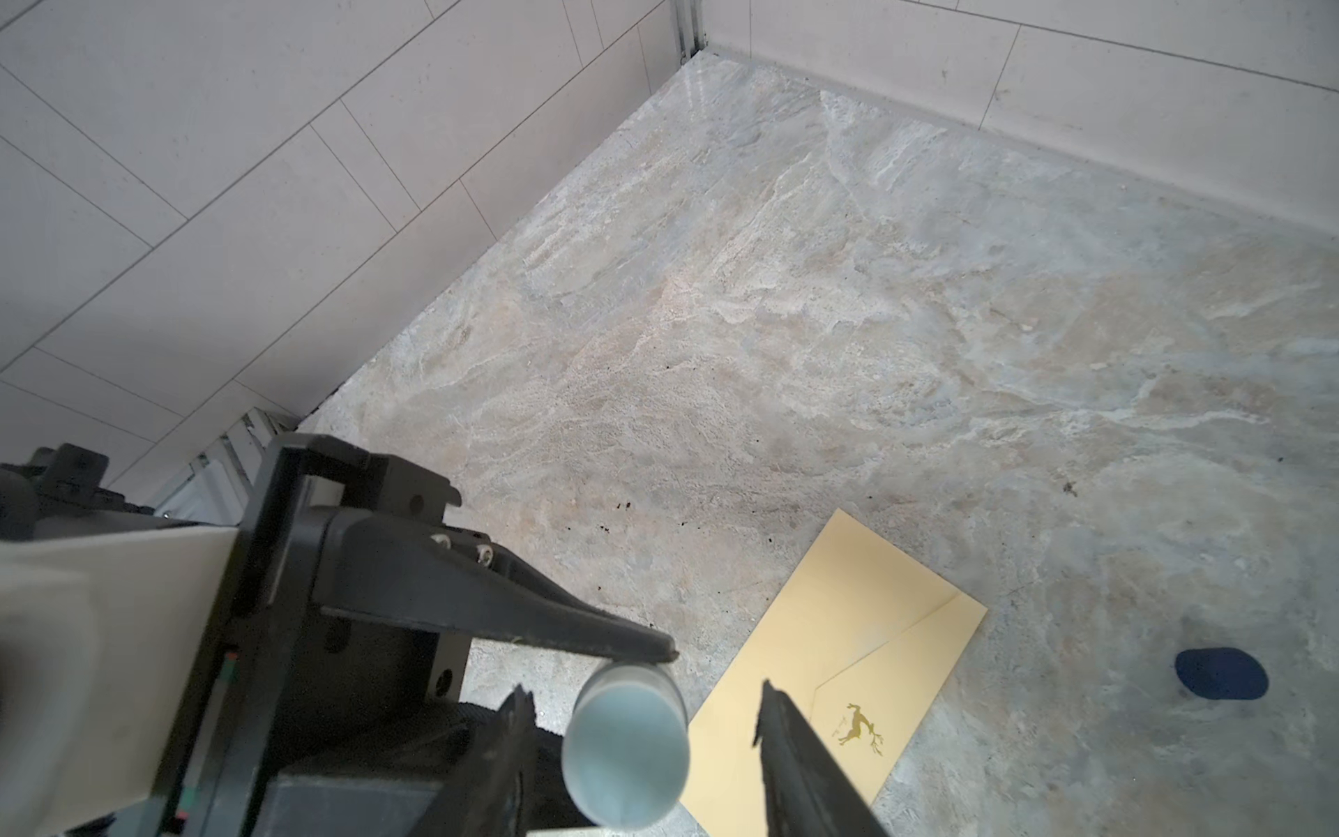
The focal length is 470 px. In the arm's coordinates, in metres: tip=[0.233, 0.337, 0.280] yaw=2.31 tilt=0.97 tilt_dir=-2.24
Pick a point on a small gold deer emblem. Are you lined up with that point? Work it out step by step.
Small gold deer emblem: at (858, 716)
Spot straight below the gripper: (639, 720)
Gap right in the image: about 0.083 m
Gap up in the image: about -0.001 m
Image right, in the arm's axes = (cos(yaw), sin(yaw)) = (cos(2.31), sin(2.31)) = (-0.674, 0.739)
Image up, in the arm's axes = (-sin(yaw), cos(yaw)) = (-0.739, -0.674)
Move = gap right * image right + gap up * image up = 0.083 * (-0.674, 0.739) + (-0.001) * (-0.739, -0.674) = (-0.055, 0.062) m
Target = tip + move = (0.233, 0.337) + (-0.055, 0.062) = (0.178, 0.399) m
Length of the move = sqrt((-0.055)^2 + 0.062^2) = 0.083 m
Lined up (within 0.02 m)? 0.083 >= 0.02, so no
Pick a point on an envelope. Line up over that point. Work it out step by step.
Envelope: at (858, 640)
Spot straight below the gripper: (639, 720)
Gap right in the image: about 0.092 m
Gap up in the image: about 0.042 m
Image right, in the arm's axes = (cos(yaw), sin(yaw)) = (cos(2.31), sin(2.31)) = (-0.674, 0.739)
Image up, in the arm's axes = (-sin(yaw), cos(yaw)) = (-0.739, -0.674)
Move = gap right * image right + gap up * image up = 0.092 * (-0.674, 0.739) + 0.042 * (-0.739, -0.674) = (-0.093, 0.040) m
Target = tip + move = (0.233, 0.337) + (-0.093, 0.040) = (0.140, 0.377) m
Length of the move = sqrt((-0.093)^2 + 0.040^2) = 0.101 m
Lined up already (within 0.02 m)? 0.101 >= 0.02, so no
